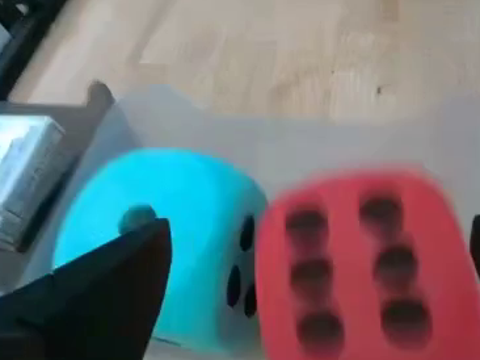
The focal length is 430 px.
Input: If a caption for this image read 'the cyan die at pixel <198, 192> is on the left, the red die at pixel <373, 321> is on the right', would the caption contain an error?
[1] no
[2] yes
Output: [1]
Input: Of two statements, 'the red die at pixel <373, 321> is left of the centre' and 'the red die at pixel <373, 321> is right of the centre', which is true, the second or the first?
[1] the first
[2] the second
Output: [2]
